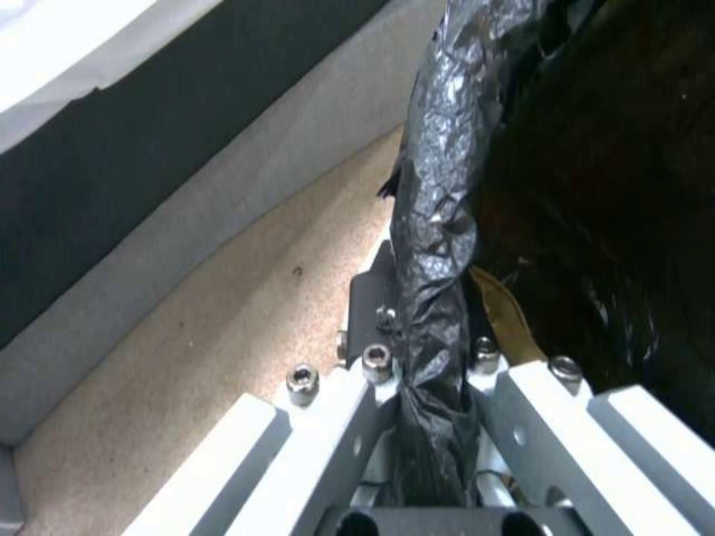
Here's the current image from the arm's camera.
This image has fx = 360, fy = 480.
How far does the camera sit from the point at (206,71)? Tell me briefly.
About 0.401m.
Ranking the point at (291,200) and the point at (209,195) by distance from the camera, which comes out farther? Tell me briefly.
Probably the point at (291,200).
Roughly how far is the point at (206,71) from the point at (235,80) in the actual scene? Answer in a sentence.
My estimate is 0.038m.
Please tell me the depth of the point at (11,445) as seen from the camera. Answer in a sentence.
The camera is 0.535m from the point at (11,445).
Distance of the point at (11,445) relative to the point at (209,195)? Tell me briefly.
~0.412m
